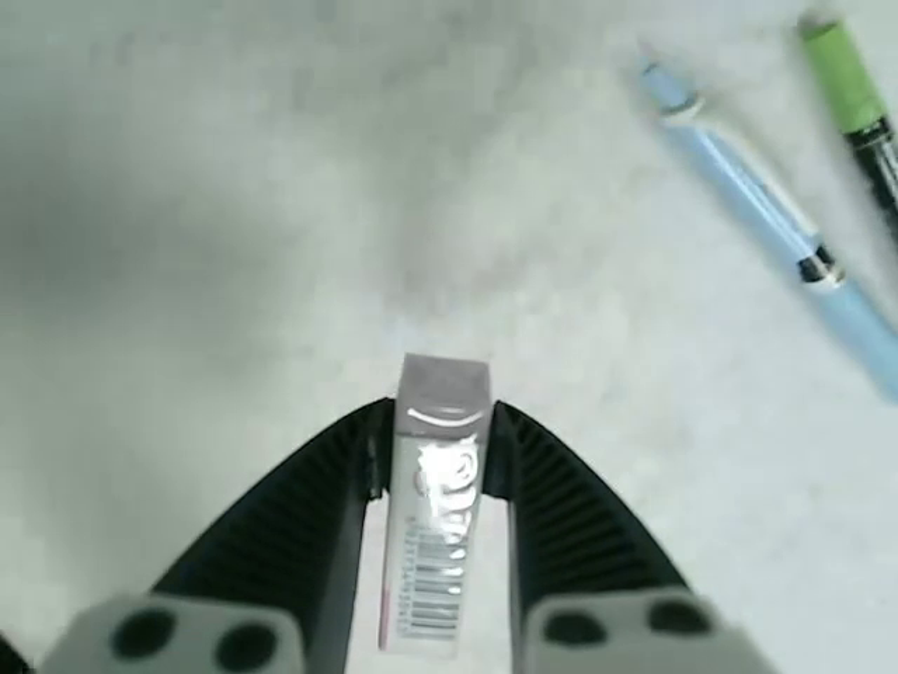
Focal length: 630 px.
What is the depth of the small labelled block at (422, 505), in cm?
12.9
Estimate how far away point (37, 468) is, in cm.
20.4
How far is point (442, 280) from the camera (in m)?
0.176
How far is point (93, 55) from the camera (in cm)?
15.4
